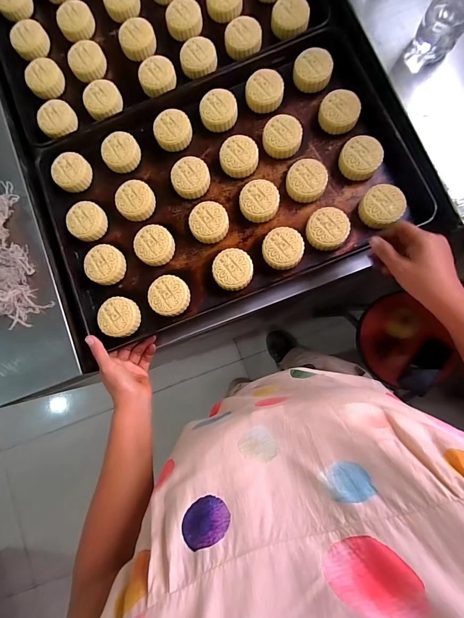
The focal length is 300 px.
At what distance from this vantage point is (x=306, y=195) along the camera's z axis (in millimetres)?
499

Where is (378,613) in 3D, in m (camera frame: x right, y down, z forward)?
(0.074, 0.154, 0.152)

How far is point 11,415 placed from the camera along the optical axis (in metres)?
1.431

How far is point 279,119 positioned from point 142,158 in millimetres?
258

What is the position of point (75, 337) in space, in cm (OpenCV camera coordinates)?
(-26.4, 4.8, 50.9)

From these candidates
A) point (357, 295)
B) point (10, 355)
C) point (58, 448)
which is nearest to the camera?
point (10, 355)

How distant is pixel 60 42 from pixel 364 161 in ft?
2.149

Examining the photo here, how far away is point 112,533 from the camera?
0.346 meters

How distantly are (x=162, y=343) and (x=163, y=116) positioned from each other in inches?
16.04

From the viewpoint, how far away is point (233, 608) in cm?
16.9

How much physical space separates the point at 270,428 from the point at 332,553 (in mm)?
100

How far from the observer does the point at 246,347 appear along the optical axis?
137.0cm

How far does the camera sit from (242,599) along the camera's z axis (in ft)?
0.563

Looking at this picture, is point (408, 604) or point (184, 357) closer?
point (408, 604)

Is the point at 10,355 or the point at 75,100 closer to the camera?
the point at 10,355

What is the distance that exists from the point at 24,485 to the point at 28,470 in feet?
0.218

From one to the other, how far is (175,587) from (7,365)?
1.580 feet

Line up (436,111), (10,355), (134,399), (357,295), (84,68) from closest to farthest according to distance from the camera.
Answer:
(134,399), (10,355), (84,68), (436,111), (357,295)

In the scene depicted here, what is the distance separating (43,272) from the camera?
20.48 inches

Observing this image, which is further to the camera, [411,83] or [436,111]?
[436,111]

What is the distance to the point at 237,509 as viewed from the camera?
0.714 feet

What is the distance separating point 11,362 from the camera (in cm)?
51.1

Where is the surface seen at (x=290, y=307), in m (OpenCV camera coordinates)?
(0.258, -0.008, 1.321)
